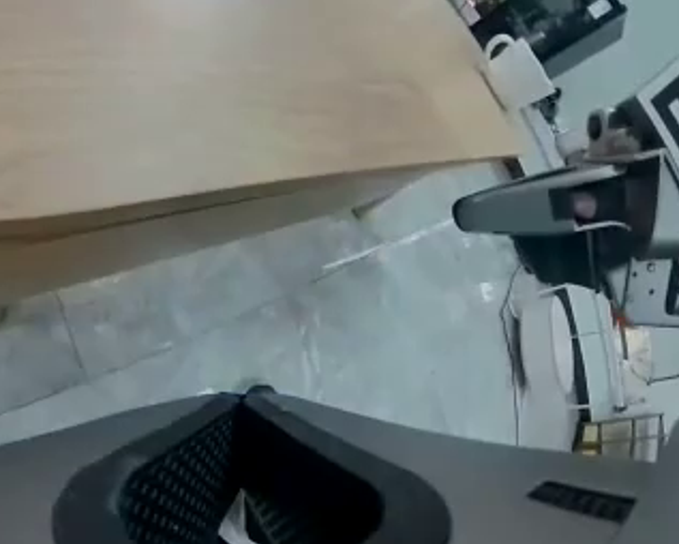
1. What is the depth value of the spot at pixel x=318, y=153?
6.4 inches
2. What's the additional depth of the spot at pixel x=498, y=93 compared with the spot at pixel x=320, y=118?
14.0 inches
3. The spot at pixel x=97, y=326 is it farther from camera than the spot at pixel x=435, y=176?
nope
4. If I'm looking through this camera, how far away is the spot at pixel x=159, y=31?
4.3 inches
